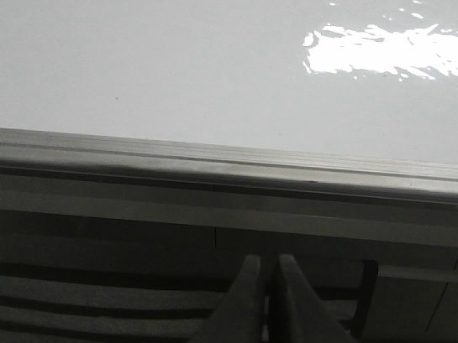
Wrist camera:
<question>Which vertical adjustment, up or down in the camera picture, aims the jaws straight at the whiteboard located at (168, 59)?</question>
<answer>Up.</answer>
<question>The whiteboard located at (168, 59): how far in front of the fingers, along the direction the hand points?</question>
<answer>15.2 centimetres.</answer>
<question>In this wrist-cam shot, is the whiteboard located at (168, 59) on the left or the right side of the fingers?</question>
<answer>Left.</answer>
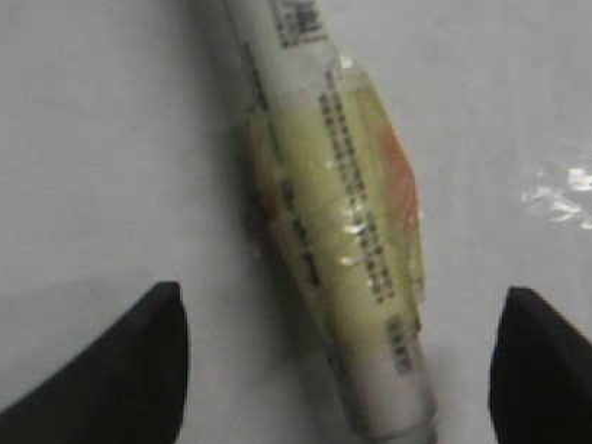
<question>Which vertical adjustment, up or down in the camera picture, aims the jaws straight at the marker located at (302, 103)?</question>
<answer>Up.</answer>
